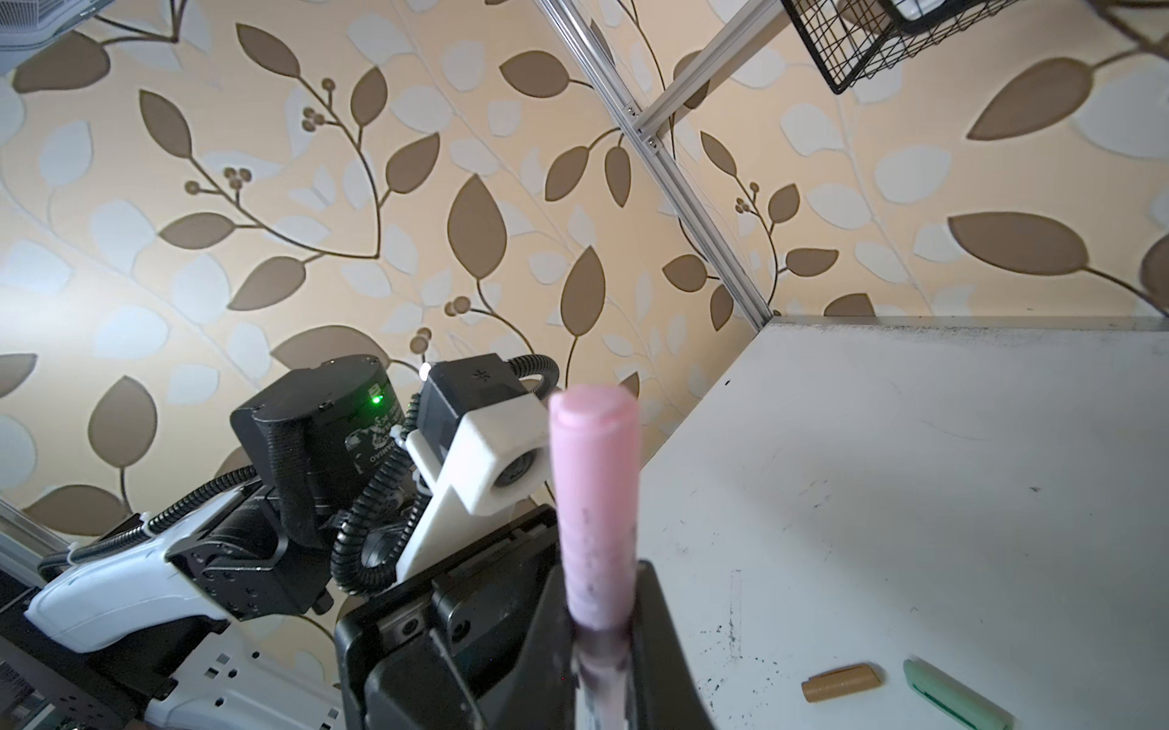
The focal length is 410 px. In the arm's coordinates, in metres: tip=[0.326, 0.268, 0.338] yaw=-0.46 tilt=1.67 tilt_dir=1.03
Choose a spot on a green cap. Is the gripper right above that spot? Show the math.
Green cap: pixel (954, 695)
Spot straight below the gripper: below the image
Gap right in the image ≈ 0.058 m
Gap up in the image ≈ 0.112 m
Image right, in the arm's axes = (cos(yaw), sin(yaw)) = (cos(-0.46), sin(-0.46)) = (0.896, -0.444)
Image up, in the arm's axes = (-sin(yaw), cos(yaw)) = (0.444, 0.896)
Move = gap right * image right + gap up * image up = 0.058 * (0.896, -0.444) + 0.112 * (0.444, 0.896) = (0.102, 0.075) m
Goal = tip + move = (0.326, 0.268) + (0.102, 0.075) = (0.428, 0.343) m
Length of the move = sqrt(0.102^2 + 0.075^2) = 0.127 m
Lined up (within 0.02 m)? 0.127 >= 0.02, so no
